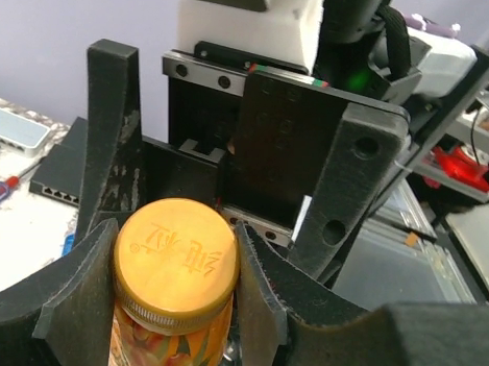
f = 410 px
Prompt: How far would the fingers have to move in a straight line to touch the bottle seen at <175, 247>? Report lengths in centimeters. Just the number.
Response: 2.4

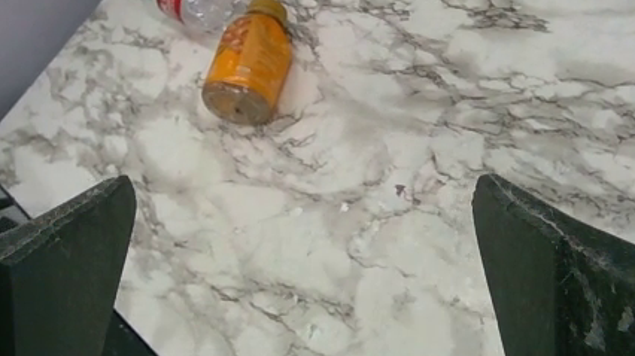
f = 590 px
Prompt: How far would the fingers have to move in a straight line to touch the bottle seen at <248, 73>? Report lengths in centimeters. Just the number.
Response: 35.4

